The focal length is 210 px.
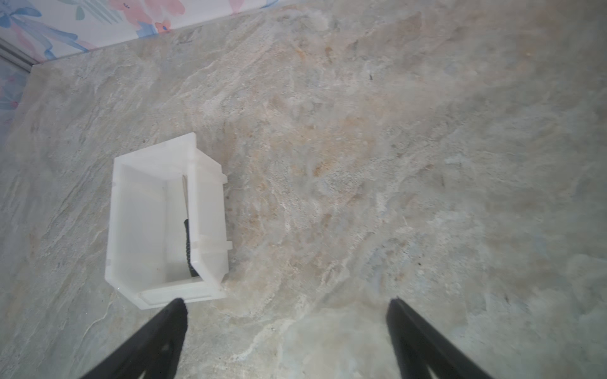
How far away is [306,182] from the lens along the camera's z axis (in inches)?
11.41

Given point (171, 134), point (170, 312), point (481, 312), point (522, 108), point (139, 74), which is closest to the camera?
point (170, 312)

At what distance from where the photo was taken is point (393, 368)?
218 mm

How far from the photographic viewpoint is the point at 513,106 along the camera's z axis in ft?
0.816

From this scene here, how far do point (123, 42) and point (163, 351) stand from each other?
0.620 m

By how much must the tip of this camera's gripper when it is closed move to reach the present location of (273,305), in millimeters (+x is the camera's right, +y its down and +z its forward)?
(-28, 83, 166)

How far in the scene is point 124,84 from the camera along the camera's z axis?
1.420 feet

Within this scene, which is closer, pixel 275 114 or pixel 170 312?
pixel 170 312

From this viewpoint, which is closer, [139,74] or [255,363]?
[255,363]

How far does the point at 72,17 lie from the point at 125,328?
56.2cm

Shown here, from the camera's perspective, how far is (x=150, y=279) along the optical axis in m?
0.281

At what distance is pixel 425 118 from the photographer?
0.271 m

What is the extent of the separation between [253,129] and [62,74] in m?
0.534

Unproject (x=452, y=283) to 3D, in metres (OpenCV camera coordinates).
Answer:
(0.166, 0.093, 0.224)

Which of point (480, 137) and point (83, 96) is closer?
point (480, 137)

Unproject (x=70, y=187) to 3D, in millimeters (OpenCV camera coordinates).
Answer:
(-422, -3, 398)

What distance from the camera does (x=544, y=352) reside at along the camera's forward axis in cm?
19.5

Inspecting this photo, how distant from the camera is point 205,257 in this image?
0.230m

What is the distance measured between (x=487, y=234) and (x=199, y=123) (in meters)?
0.418

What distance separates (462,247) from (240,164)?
29.5cm

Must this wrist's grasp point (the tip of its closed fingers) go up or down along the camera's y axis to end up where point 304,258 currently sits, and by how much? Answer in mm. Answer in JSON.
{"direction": "down", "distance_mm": 30}

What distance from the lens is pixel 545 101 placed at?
242mm

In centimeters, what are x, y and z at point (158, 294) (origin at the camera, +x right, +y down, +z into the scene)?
(-16.6, 12.0, 25.8)

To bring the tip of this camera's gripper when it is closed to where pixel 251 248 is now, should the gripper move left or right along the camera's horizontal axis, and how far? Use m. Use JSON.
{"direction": "left", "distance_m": 0.060}

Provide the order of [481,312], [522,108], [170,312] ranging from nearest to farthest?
1. [170,312]
2. [481,312]
3. [522,108]

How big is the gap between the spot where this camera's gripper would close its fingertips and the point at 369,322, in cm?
18.1

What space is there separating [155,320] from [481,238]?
0.955 feet
